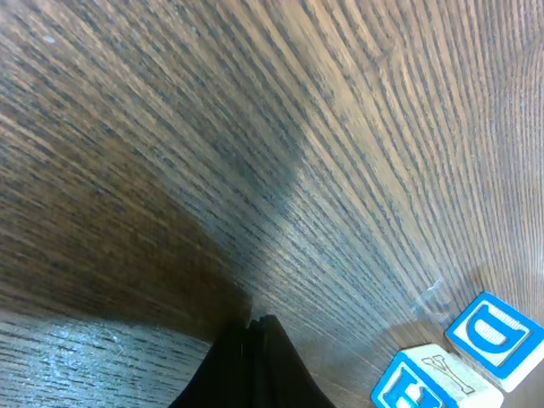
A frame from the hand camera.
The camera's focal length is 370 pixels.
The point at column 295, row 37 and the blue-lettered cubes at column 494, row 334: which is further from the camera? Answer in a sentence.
Of the point at column 295, row 37 and the blue-lettered cubes at column 494, row 334, the more distant from the viewpoint is the blue-lettered cubes at column 494, row 334.
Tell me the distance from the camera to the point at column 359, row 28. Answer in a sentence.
The point at column 359, row 28 appears at a camera distance of 7.3 cm.
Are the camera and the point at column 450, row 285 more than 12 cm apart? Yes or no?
yes
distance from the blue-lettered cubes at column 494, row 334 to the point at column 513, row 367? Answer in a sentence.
The blue-lettered cubes at column 494, row 334 and the point at column 513, row 367 sit about 1.5 cm from each other.
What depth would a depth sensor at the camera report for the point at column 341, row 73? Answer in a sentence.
From the viewpoint of this photo, the point at column 341, row 73 is 7.6 cm away.
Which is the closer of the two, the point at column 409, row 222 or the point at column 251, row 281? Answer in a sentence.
From the camera's viewpoint, the closer of the point at column 409, row 222 and the point at column 251, row 281 is the point at column 251, row 281.
